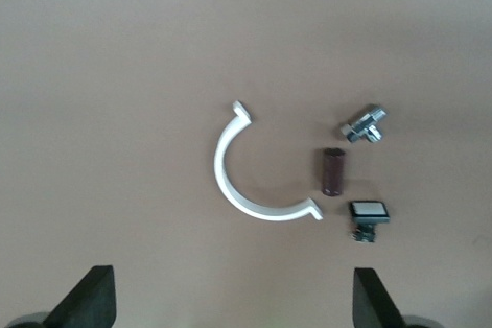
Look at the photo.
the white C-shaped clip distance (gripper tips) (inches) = 16
